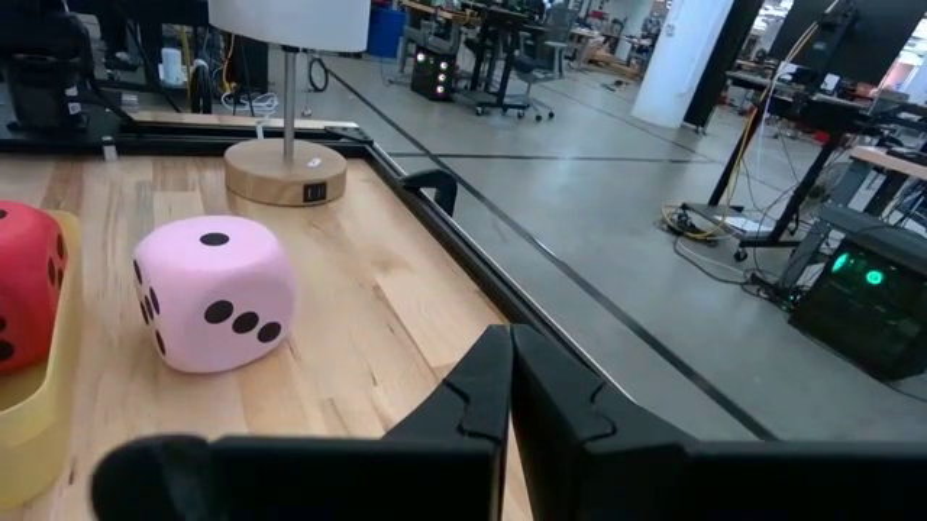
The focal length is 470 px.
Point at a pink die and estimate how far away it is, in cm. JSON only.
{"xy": [213, 272], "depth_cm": 27.2}
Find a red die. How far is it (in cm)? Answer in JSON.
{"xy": [34, 255], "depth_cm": 26.3}
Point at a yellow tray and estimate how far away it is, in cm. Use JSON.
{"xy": [36, 395], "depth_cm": 20.7}
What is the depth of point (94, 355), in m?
0.302
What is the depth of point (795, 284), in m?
2.516
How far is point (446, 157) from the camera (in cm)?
335.8
